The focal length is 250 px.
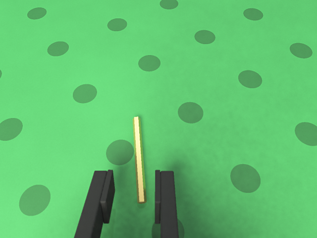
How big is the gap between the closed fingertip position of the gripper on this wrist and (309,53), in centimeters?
15.6

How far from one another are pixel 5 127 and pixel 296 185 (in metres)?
0.169

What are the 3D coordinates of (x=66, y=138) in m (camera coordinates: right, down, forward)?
(-0.054, 0.012, 0.148)

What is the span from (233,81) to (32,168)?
0.440 ft

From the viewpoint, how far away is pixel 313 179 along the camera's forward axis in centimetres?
13.3

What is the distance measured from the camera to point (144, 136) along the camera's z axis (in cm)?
14.8

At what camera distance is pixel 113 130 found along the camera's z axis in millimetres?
150

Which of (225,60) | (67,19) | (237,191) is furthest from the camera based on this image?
(67,19)

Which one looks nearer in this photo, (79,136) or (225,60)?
(79,136)

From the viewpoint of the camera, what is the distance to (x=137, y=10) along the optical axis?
21.0 centimetres

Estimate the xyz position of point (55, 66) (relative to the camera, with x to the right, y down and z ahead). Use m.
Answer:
(-0.073, -0.037, 0.178)

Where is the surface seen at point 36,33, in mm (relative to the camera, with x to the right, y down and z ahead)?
(-95, -66, 196)

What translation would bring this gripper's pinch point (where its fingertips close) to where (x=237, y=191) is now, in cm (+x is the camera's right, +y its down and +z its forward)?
(5.2, 0.9, 1.3)

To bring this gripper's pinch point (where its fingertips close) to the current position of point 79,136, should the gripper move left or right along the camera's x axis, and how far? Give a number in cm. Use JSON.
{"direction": "left", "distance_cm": 3.6}

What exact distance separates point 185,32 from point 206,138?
0.303 feet

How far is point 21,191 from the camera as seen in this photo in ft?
0.432

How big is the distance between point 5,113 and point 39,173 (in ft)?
0.162

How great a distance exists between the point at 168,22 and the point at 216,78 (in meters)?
0.067

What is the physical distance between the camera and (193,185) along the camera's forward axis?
0.435ft

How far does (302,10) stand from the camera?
20.6 centimetres

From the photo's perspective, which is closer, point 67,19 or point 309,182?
point 309,182

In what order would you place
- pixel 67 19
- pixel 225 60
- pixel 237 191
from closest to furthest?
pixel 237 191 < pixel 225 60 < pixel 67 19

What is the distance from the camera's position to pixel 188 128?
5.92 inches

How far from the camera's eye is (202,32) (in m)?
0.194
